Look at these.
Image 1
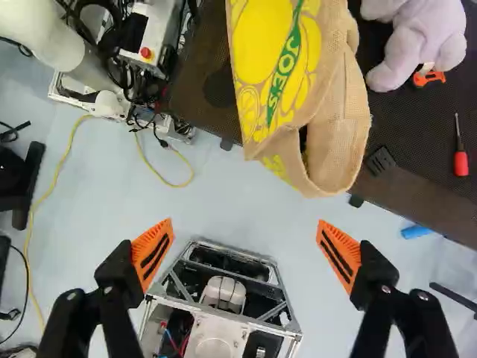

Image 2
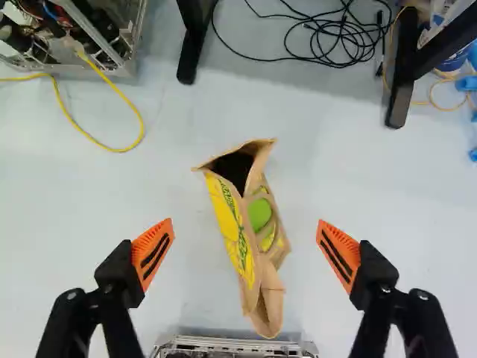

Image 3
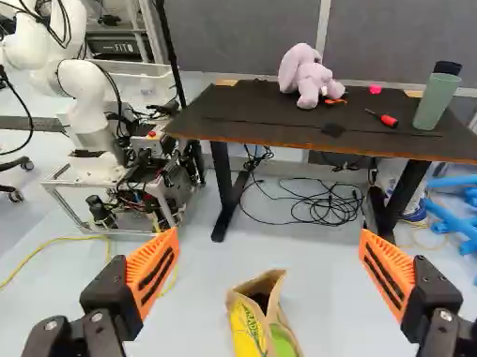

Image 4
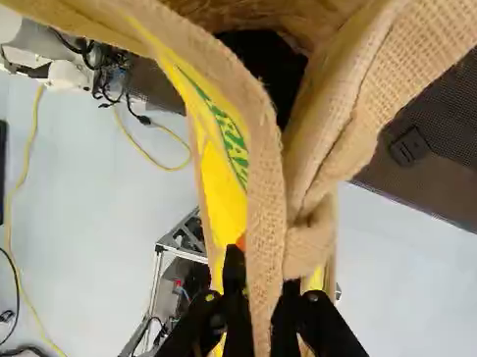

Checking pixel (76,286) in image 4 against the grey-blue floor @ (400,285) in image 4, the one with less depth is the grey-blue floor @ (400,285) in image 4.
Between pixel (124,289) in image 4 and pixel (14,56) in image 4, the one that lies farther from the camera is pixel (124,289) in image 4.
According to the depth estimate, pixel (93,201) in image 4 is 1.31 metres from the camera.
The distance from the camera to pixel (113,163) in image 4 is 1.25 metres.
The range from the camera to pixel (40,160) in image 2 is 0.72 metres.
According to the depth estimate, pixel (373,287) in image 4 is 1.18 metres from the camera.
